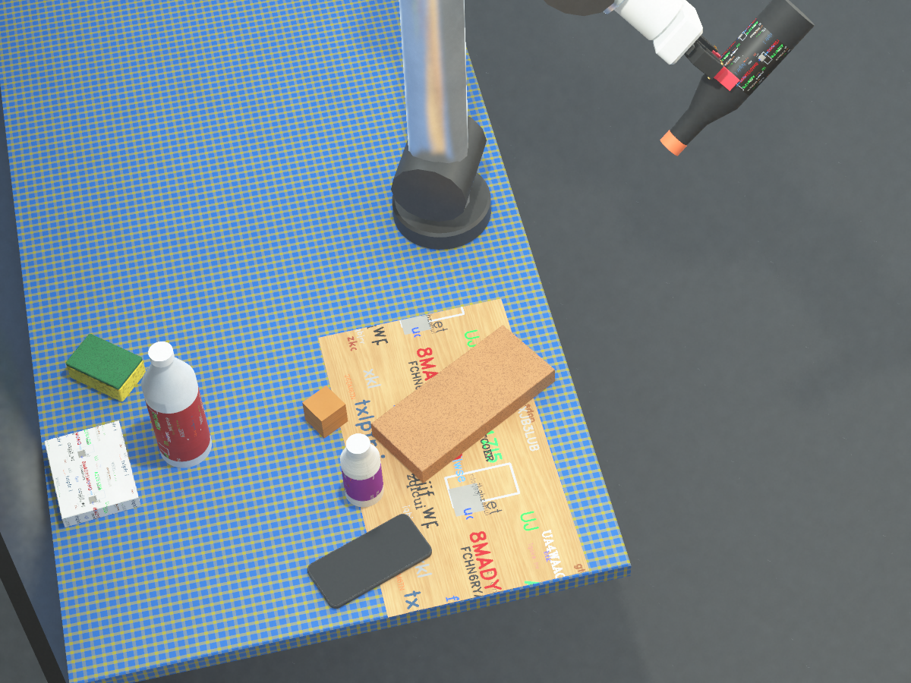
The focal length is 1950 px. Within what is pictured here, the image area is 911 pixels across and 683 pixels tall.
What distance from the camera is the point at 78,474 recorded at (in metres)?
2.511

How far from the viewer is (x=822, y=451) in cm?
338.1

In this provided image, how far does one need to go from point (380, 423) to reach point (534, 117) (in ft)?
4.810

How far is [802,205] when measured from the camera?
3.709 meters

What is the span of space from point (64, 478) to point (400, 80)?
827 millimetres

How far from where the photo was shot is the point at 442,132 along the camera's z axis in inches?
101.62

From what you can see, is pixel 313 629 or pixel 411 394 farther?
pixel 411 394

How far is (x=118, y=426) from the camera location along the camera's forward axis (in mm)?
2553

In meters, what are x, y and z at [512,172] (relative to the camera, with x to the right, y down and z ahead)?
(0.111, -0.328, 3.783)

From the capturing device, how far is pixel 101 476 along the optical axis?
2508 mm

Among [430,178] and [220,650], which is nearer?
[220,650]

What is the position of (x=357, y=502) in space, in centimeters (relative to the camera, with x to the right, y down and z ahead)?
(-12.4, 20.5, 248.4)

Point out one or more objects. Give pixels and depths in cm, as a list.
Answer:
- sponge [105, 367]: 259.4 cm
- box [92, 473]: 251.1 cm

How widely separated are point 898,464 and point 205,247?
1317 mm

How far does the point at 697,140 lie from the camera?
3816 mm

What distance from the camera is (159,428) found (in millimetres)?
2472

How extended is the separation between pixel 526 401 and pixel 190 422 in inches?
17.43

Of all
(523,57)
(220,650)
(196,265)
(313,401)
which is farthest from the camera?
(523,57)
